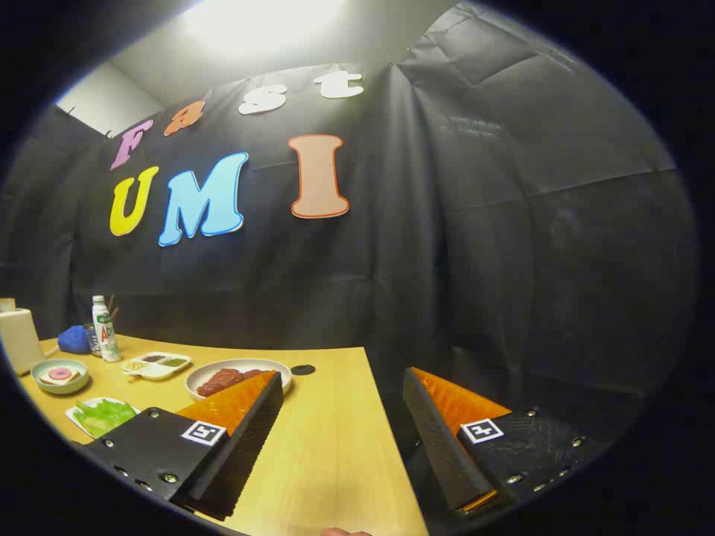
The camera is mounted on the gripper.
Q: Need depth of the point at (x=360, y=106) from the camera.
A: 62.6 cm
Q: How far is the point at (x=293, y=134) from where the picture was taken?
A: 70.2 cm
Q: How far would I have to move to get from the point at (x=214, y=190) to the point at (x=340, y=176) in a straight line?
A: 44.6 cm
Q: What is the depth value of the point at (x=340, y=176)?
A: 69.1 cm
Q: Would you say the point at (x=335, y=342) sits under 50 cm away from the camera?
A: no
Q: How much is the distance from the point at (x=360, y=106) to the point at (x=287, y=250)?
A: 59.1 cm
